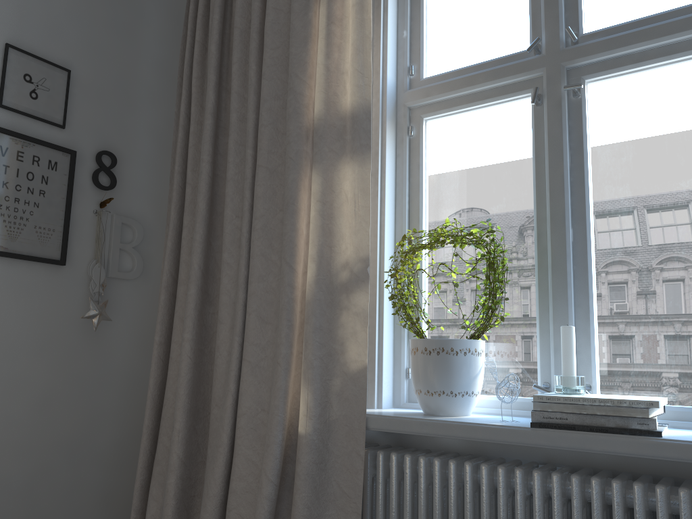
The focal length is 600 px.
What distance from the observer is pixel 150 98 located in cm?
245

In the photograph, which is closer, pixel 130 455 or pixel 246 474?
pixel 246 474

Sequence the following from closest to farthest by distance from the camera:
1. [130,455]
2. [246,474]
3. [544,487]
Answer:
[544,487] → [246,474] → [130,455]

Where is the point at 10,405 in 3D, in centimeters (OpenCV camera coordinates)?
(-107, 43, 192)

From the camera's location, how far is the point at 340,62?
184cm

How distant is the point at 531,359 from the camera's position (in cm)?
172

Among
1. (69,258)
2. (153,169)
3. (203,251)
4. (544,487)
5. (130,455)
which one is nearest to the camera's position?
(544,487)

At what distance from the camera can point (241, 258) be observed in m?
1.89

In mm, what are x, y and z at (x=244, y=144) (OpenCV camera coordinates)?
(-345, -426, 2032)

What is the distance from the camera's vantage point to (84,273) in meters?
2.16

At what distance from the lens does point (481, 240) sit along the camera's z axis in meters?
1.68

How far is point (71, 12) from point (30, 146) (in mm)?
555

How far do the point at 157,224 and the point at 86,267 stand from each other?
37 centimetres

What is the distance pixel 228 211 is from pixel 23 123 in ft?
2.49

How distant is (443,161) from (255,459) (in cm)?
110

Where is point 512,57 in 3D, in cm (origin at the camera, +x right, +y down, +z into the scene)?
(52, -66, 185)

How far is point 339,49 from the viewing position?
184 cm

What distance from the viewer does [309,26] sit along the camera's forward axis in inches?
74.1

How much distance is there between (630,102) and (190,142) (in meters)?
1.43

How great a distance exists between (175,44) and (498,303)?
181cm

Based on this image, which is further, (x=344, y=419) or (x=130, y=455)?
(x=130, y=455)

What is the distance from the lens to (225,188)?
2.09 m

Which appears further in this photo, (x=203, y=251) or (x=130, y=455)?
(x=130, y=455)
